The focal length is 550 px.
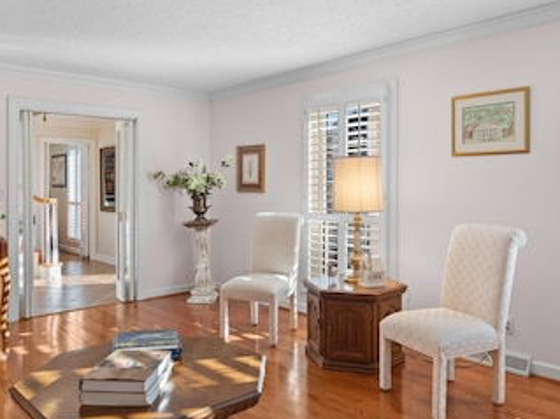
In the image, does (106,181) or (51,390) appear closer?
(51,390)

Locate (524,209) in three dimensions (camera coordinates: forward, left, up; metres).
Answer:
(3.71, -1.59, 0.00)

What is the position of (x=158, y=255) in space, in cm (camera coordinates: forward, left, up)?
(613, 136, -50)

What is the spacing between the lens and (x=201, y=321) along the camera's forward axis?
503 cm

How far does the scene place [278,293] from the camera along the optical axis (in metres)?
4.26

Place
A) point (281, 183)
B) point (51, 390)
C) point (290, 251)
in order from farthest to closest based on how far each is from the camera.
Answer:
point (281, 183) > point (290, 251) > point (51, 390)

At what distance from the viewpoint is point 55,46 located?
168 inches

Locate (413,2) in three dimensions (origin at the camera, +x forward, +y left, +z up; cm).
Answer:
(342, -82, 128)

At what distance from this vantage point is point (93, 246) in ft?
29.3

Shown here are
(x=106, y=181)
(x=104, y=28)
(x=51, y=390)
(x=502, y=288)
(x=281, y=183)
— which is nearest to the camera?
(x=51, y=390)

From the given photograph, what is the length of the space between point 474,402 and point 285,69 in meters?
3.31

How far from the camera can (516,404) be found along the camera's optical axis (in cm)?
321

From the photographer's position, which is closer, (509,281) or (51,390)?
(51,390)

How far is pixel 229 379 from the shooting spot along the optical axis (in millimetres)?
2291

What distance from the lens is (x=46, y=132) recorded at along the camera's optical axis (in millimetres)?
8416

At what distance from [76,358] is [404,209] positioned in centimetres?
277

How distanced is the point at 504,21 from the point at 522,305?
1888 mm

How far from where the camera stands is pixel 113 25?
3.77 m

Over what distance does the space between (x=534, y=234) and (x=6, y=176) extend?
14.1ft

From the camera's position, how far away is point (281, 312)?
541 centimetres

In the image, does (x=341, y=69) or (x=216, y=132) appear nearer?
(x=341, y=69)

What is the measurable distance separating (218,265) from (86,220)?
3.67 m

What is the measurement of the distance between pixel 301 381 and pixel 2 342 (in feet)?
6.98
